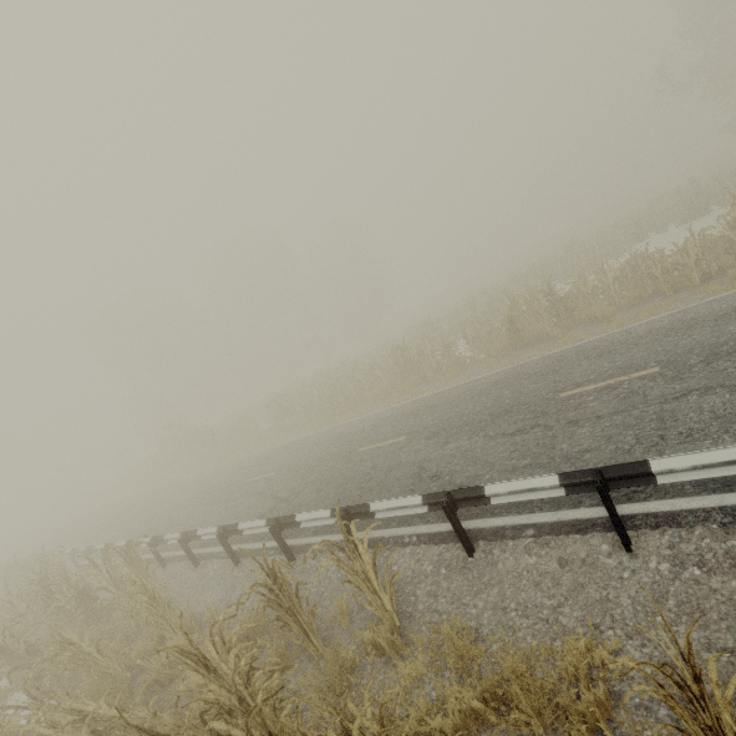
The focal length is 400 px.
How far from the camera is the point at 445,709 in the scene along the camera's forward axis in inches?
149

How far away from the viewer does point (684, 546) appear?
13.3 ft

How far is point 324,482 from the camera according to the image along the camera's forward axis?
35.0ft

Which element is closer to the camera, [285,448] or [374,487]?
[374,487]

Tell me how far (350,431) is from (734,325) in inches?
423

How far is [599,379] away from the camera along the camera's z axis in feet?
26.3

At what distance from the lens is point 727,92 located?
29.5 meters

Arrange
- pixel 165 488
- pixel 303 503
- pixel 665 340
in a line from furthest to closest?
1. pixel 165 488
2. pixel 303 503
3. pixel 665 340

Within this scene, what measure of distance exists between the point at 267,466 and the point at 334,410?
18.9ft

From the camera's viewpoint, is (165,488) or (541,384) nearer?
(541,384)

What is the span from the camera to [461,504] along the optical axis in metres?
5.62

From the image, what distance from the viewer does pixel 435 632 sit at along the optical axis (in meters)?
4.68

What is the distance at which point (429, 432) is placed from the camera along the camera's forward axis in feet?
33.1

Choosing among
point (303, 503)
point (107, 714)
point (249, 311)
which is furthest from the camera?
point (249, 311)

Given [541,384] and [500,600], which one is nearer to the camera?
[500,600]

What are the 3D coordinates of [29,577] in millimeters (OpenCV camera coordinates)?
(-12003, 7425, 14259)

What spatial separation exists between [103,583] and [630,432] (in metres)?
11.6

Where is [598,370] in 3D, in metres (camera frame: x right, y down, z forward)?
(4.94, 0.06, 8.44)
